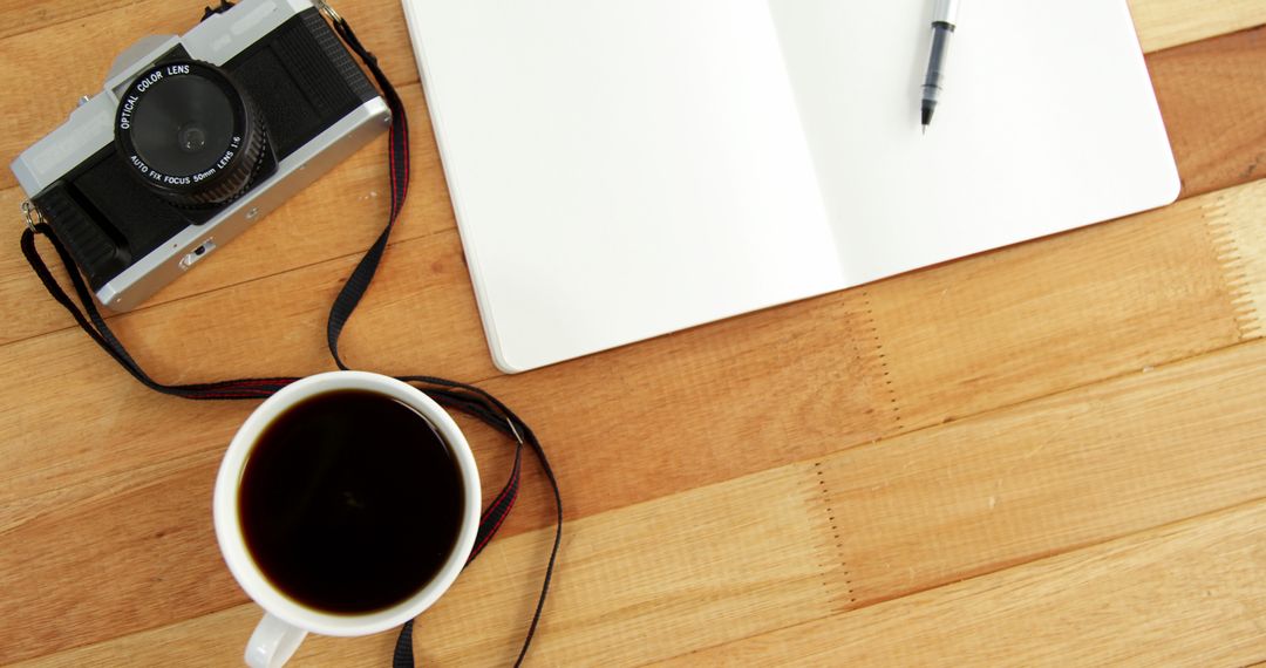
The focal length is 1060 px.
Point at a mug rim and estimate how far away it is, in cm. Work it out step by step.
Position in the image: (235, 527)
Edge pixels: (244, 588), (447, 414)
Apparent span = sqrt((447 - 244)^2 + (588 - 414)^2) = 267 px
True span: about 8.6 cm
Distance = focal length * true span / apparent span = 1060 * 8.6 / 267 = 34.1 cm
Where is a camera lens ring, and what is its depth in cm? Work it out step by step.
Position in the image: (189, 133)
Edge pixels: (129, 83), (250, 184)
Apparent span = sqrt((250 - 129)^2 + (184 - 83)^2) = 158 px
True span: about 5.4 cm
Distance = focal length * true span / apparent span = 1060 * 5.4 / 158 = 36.2 cm
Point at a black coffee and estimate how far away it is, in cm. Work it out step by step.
Position in the image: (349, 503)
Edge pixels: (243, 533), (458, 472)
Apparent span = sqrt((458 - 243)^2 + (533 - 472)^2) = 223 px
True span: about 7.6 cm
Distance = focal length * true span / apparent span = 1060 * 7.6 / 223 = 36.1 cm
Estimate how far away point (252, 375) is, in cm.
40.7
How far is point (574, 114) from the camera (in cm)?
40.8
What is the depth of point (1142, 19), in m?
0.426
